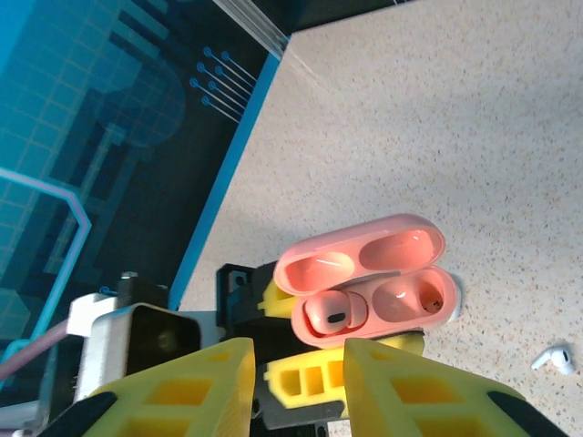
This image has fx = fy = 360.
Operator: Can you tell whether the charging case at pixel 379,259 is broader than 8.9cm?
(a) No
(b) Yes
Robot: (a)
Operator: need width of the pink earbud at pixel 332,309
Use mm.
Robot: 15mm
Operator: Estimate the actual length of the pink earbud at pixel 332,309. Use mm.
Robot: 21mm
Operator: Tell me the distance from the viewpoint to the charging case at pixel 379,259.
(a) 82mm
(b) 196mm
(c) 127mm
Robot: (c)
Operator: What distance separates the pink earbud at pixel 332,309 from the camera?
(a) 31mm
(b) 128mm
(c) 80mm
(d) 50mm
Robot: (b)
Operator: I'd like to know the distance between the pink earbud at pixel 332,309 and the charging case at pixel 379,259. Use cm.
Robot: 2.4cm
